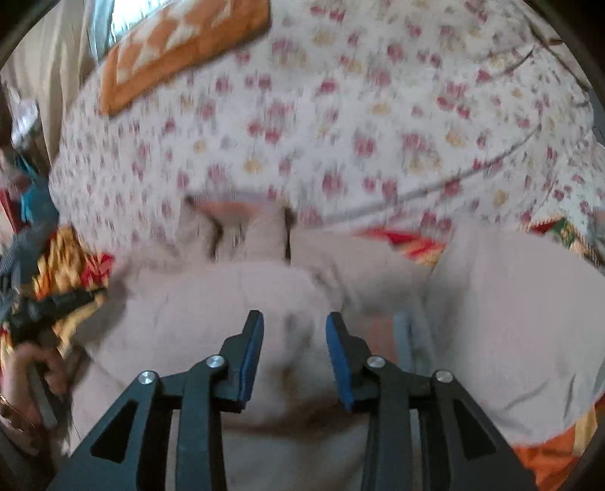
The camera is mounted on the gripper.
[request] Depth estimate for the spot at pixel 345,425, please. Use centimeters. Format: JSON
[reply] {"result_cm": 12.1}
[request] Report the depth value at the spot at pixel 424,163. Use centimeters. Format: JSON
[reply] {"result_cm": 22.2}
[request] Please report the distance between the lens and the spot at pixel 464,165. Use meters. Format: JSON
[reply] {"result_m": 0.205}
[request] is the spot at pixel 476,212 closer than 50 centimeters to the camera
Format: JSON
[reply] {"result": true}
